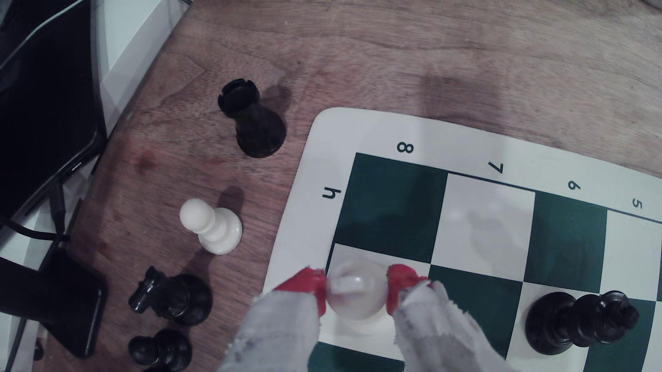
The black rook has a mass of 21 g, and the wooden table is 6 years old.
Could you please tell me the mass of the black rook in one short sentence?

The black rook has a mass of 21 g.

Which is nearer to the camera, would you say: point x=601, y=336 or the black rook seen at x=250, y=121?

point x=601, y=336

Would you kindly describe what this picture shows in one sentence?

A gripper with red-tipped fingers is over a green and white chessboard on a wooden table, with several black and white chess pieces nearby.

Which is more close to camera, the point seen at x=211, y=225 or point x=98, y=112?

point seen at x=211, y=225

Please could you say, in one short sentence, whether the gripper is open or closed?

The gripper is closed around a whitish piece.

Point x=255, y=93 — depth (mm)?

147

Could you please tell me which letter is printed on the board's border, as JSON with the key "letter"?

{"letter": "h"}

